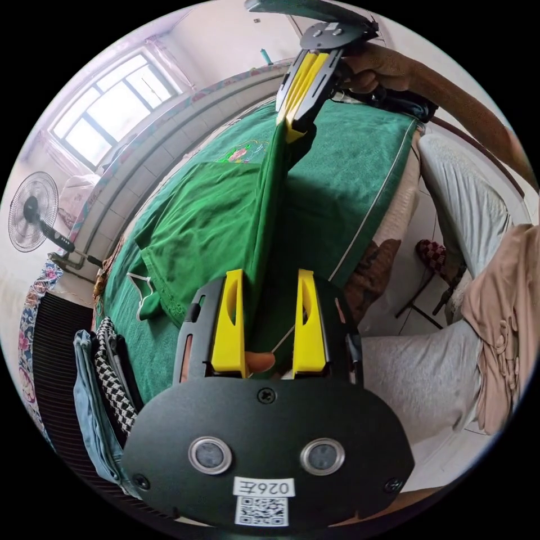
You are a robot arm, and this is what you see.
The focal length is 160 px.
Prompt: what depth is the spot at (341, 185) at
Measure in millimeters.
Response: 249 mm

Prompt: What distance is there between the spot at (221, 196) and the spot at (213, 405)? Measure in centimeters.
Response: 39.6 cm

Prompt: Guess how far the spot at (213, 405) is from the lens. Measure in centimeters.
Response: 4.2 cm

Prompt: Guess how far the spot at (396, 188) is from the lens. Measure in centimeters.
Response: 22.2 cm

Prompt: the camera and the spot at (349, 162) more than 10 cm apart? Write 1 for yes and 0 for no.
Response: 1

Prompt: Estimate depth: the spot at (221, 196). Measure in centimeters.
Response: 34.5 cm

